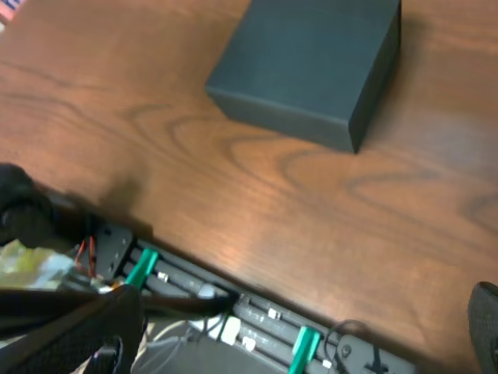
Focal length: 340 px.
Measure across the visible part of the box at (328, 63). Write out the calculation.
Physical size ≈ 21.1 cm
Endpoints: (232, 36), (387, 80)
Apparent size = sqrt((387 - 232)^2 + (80 - 36)^2) = 161 px
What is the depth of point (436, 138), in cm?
41.2
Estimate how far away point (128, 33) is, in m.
0.642
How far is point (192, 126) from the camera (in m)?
0.523
